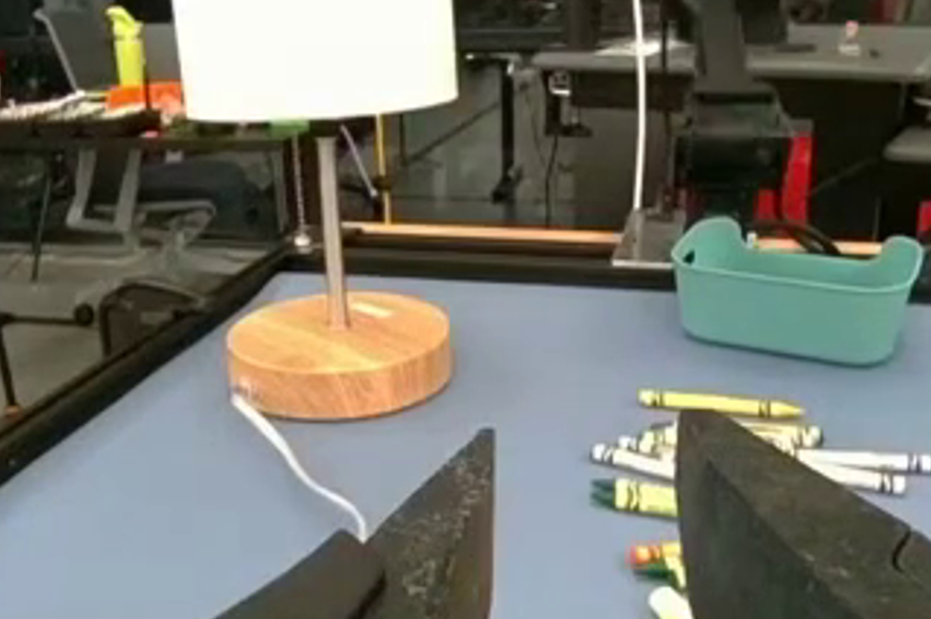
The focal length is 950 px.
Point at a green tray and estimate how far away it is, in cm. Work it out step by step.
Position in the image: (806, 305)
Edges: (678, 279), (904, 304)
Size in the image = √((904 - 678)² + (304 - 279)²) = 227 px
Actual size ≈ 14.0 cm
Distance from the camera = focal length × actual size / size in the image = 950 × 14.0 / 227 = 58.6 cm
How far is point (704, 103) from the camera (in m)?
0.704
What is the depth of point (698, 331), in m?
0.641
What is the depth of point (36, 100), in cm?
245.0
